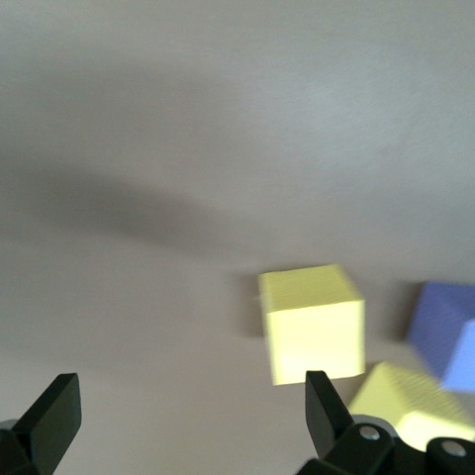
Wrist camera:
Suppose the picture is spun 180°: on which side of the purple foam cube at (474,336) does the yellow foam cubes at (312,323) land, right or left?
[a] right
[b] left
a

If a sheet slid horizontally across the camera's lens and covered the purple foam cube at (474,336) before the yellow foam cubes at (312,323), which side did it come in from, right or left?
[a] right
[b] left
a

